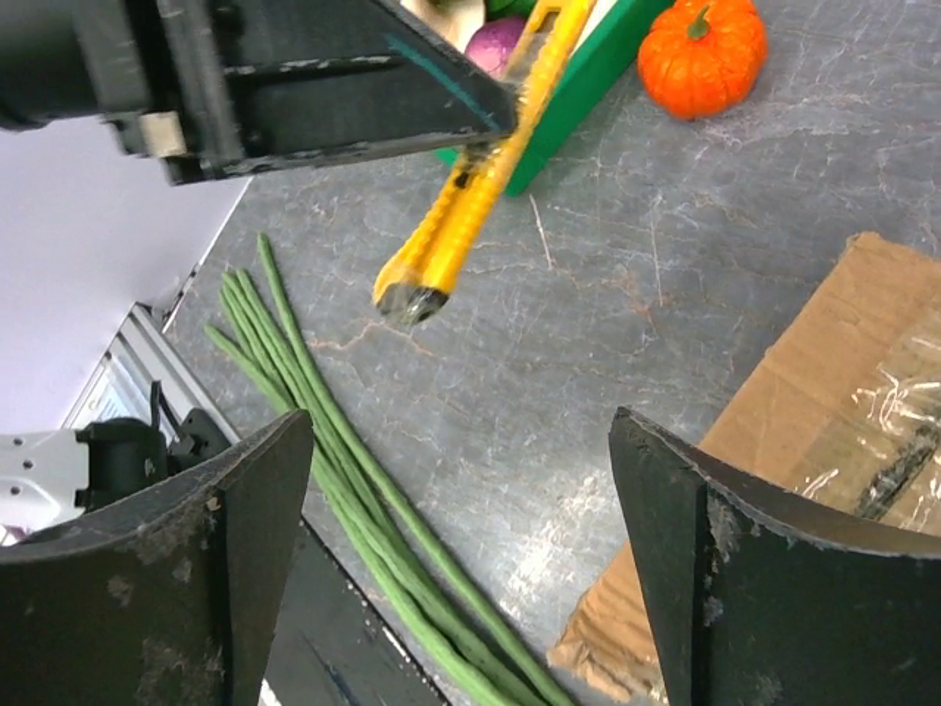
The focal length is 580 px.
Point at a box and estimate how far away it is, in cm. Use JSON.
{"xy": [619, 25], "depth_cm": 39.2}
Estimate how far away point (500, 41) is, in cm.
41.1
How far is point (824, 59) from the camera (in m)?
0.37
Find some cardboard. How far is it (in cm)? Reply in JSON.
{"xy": [879, 287], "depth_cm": 20.8}
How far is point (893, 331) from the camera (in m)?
0.20
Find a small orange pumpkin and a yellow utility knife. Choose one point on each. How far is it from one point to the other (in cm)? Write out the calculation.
Small orange pumpkin: at (703, 52), depth ~ 35.8 cm
Yellow utility knife: at (416, 283), depth ~ 18.7 cm
Gap in the image plane ~ 23.4 cm
Depth gap = 35.8 - 18.7 = 17.1 cm
Total distance = sqrt(gap in the image plane**2 + depth gap**2) = sqrt(23.4**2 + 17.1**2) = 29.0 cm
